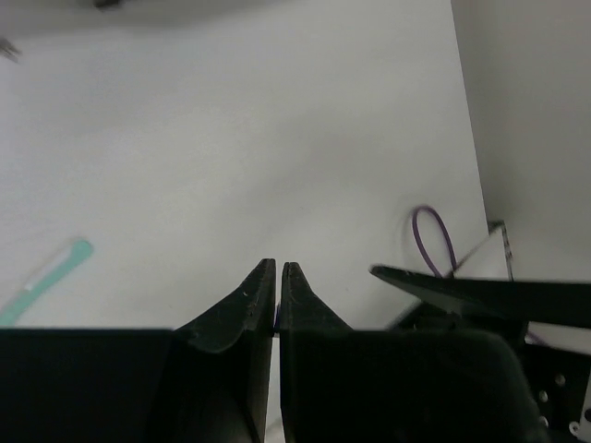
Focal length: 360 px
camera depth of the point at 509,94: 629 millimetres
camera range gap the point at 539,182 over the point at 134,18: 343 millimetres
the point at 492,126 camera distance: 674 millimetres
the point at 548,97 or the point at 200,149 farther away: the point at 548,97
